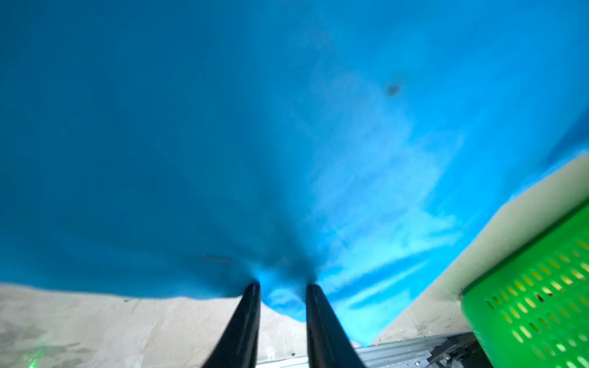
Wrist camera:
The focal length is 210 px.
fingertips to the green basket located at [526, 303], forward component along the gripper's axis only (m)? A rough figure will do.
0.05
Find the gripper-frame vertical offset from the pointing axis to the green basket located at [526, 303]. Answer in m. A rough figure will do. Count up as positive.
-0.07
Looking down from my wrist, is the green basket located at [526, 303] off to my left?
No
